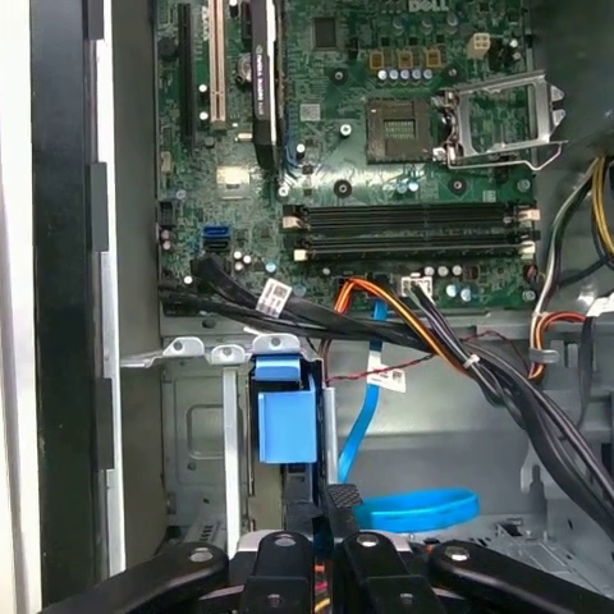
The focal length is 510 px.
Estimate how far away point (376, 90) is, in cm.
33.6
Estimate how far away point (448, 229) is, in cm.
32.3
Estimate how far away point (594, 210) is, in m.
0.315
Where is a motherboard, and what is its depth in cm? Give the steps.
Position in the image: (317, 166)
Endpoints: (159, 155), (522, 155)
Span in the image = 522 − 159 = 363 px
Physical span ≈ 23.4 cm
Distance from the camera = focal length × physical span / span in the image = 510 × 23.4 / 363 = 32.9 cm
